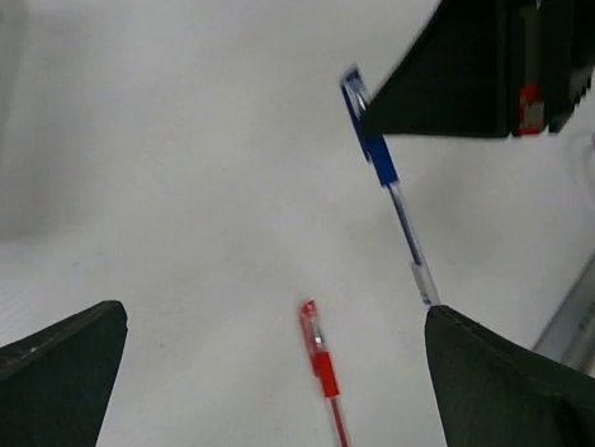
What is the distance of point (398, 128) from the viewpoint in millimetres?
244

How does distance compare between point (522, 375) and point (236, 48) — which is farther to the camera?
point (236, 48)

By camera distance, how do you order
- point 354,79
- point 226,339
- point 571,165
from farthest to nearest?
1. point 571,165
2. point 226,339
3. point 354,79

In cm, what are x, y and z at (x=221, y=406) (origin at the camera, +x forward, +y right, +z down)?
(29.6, -4.7, 11.2)

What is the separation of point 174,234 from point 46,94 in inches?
5.30

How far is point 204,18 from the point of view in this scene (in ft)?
1.386

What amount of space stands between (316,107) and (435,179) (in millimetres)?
119

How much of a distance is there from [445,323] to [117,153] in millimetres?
282

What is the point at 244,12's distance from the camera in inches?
17.31

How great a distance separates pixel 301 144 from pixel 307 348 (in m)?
0.163

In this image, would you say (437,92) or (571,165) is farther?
(571,165)

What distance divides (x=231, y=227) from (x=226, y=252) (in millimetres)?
19

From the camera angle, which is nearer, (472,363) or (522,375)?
(522,375)

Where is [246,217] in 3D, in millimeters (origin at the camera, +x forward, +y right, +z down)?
(357, -36, -4)

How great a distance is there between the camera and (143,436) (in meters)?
0.276

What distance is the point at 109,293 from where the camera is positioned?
0.304 m

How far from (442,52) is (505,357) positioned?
158 millimetres

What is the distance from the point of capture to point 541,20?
181mm

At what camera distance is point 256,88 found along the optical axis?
0.409 metres

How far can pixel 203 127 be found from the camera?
1.237 ft

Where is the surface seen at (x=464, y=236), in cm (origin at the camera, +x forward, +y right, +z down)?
(41.5, 14.0, 1.1)

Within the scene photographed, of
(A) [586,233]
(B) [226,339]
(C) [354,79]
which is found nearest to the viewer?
(C) [354,79]

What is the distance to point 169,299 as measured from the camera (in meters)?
0.315
